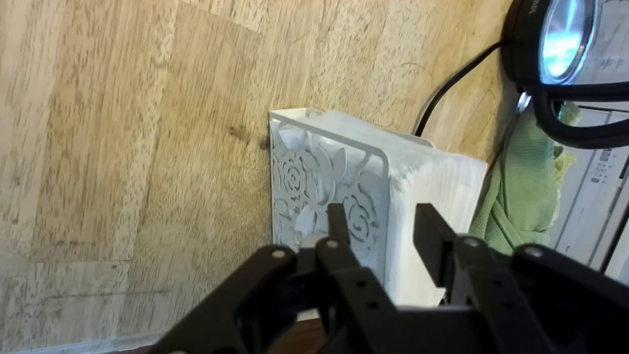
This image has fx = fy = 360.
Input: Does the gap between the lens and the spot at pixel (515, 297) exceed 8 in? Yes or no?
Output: No.
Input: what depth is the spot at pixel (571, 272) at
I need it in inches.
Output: 4.2 in.
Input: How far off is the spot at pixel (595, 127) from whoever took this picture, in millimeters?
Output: 418 mm.
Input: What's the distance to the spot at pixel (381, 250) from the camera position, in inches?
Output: 8.2 in.
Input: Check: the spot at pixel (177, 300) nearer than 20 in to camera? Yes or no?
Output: Yes.
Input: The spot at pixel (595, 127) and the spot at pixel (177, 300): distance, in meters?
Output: 0.486 m.
